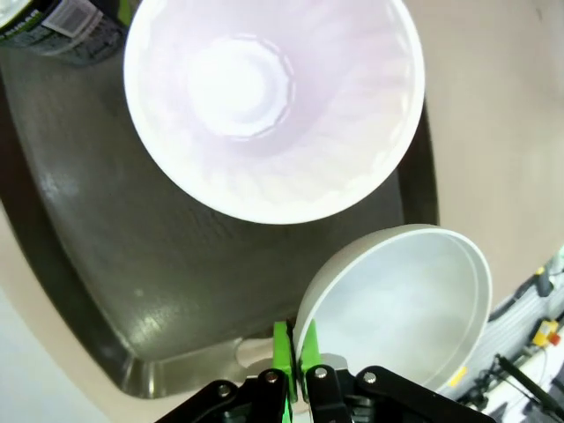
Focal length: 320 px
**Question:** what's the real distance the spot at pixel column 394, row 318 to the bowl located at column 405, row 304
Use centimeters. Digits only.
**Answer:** 1.0

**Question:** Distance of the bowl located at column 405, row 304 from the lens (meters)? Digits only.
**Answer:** 0.157

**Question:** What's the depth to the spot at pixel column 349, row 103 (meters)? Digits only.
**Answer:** 0.146

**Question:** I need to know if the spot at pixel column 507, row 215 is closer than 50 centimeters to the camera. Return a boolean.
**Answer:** True

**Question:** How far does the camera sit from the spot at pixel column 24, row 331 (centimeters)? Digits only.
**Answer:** 19.1

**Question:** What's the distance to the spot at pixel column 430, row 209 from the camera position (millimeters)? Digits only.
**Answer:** 237

